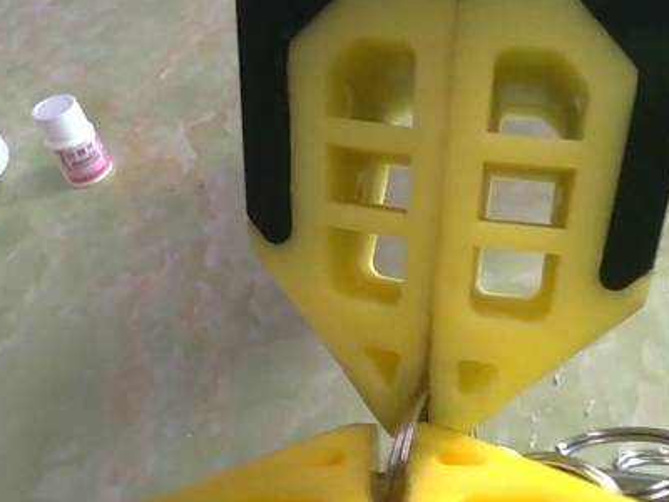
1. How far away from the viewer does point (644, 382) sit in millimeters?
About 254 mm from the camera.
2. From where this photo was taken, how far away is point (534, 72) in millimeters?
Its depth is about 75 mm.
3. Q: distance between point (2, 104) and point (214, 471) in millimeters?
It's about 368 mm.
4. depth check: point (214, 471) beyond point (2, 104)?
No.
5. Is point (4, 17) less than 500 mm away from where the picture was taken?
No.
6. So how far is point (534, 72) from point (89, 76) in millimeters?
That's roughly 495 mm.
7. I'm trying to tell which is farther from the camera, point (338, 307) or point (89, 76).
Looks like point (89, 76).
